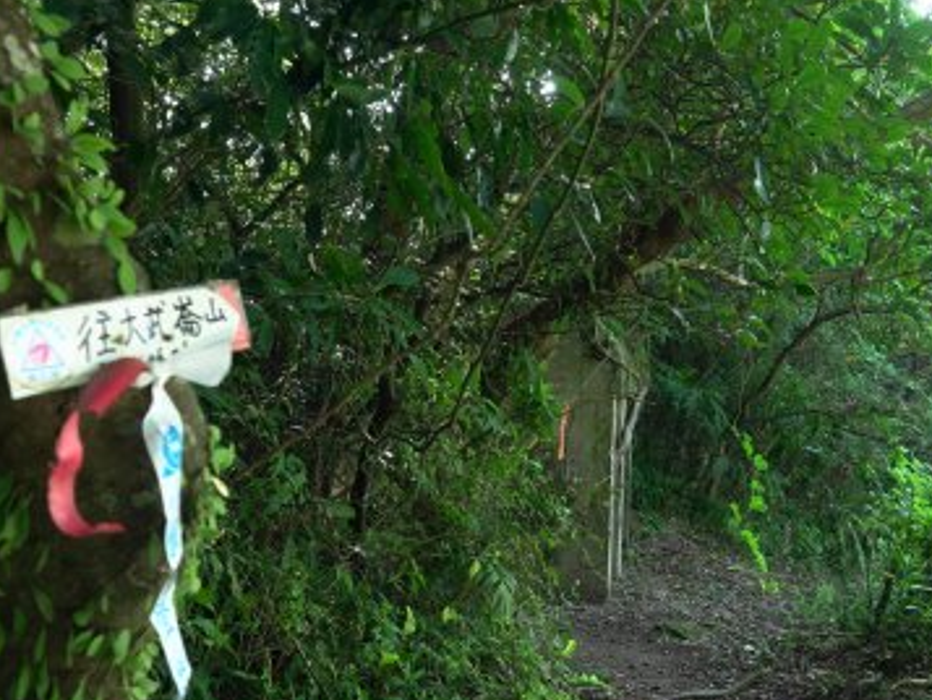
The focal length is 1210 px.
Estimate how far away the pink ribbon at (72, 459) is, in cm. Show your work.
Endpoints: (107, 363), (81, 538)
True size: about 19.8 cm
Apparent size = sqrt((107 - 81)^2 + (538 - 363)^2) = 177 px
Distance = focal length * true size / apparent size = 1210 * 19.8 / 177 = 135.4 cm
